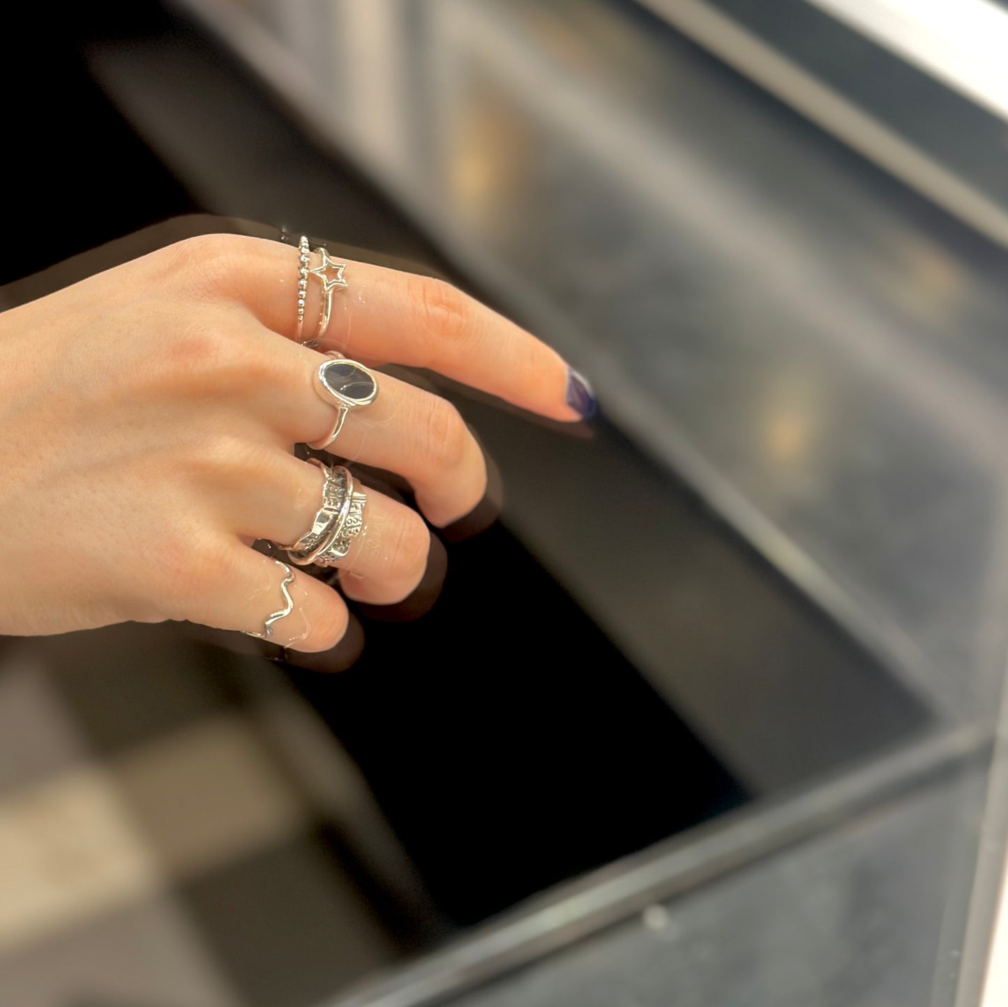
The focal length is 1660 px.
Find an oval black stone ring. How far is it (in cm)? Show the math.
Position in the image: (343, 390)
Opposite edges: (324, 450), (352, 360)
Size in pixels = √((352 − 324)² + (450 − 360)²) = 94 px
True size ≈ 1.7 cm
Distance = focal length × true size ÷ size in pixels = 1660 × 1.7 ÷ 94 = 30.0 cm
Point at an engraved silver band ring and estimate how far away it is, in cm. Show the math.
Position in the image: (332, 521)
Opposite edges: (314, 563), (349, 470)
Size in pixels = √((349 − 314)² + (563 − 470)²) = 99 px
True size ≈ 1.8 cm
Distance = focal length × true size ÷ size in pixels = 1660 × 1.8 ÷ 99 = 30.2 cm
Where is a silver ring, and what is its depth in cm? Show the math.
Position in the image: (303, 282)
Opposite edges: (299, 342), (303, 235)
Size in pixels = √((303 − 299)² + (342 − 235)²) = 107 px
True size ≈ 2.0 cm
Distance = focal length × true size ÷ size in pixels = 1660 × 2.0 ÷ 107 = 31.0 cm
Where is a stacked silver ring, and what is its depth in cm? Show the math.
Position in the image: (323, 280)
Opposite edges: (314, 346), (319, 245)
Size in pixels = √((319 − 314)² + (346 − 245)²) = 101 px
True size ≈ 1.9 cm
Distance = focal length × true size ÷ size in pixels = 1660 × 1.9 ÷ 101 = 31.2 cm
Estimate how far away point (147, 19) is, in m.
0.41
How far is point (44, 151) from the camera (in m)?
0.37
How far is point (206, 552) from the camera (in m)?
0.29
